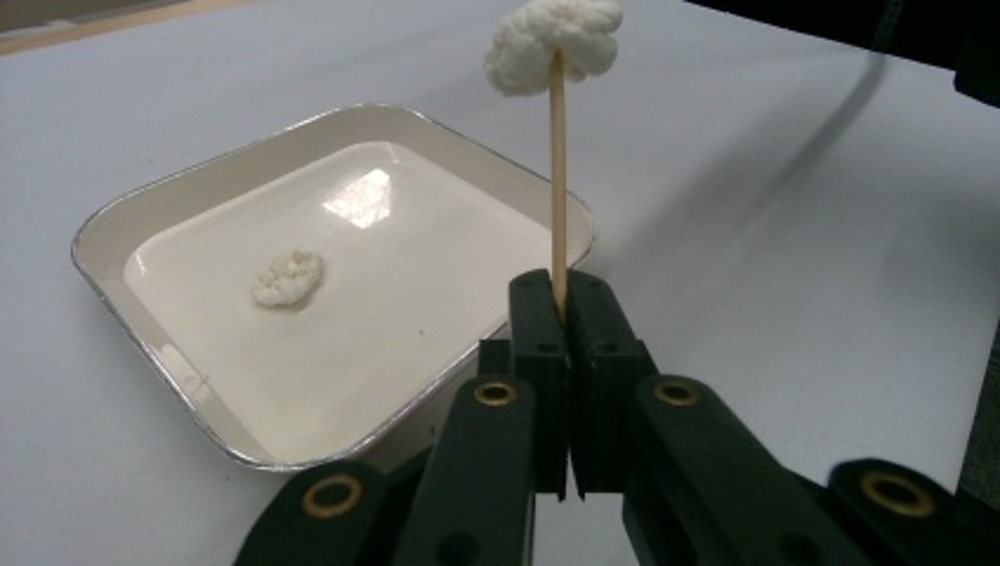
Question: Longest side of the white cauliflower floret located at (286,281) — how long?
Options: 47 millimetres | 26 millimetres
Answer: 26 millimetres

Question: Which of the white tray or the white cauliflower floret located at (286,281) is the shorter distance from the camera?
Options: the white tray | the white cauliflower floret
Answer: the white cauliflower floret

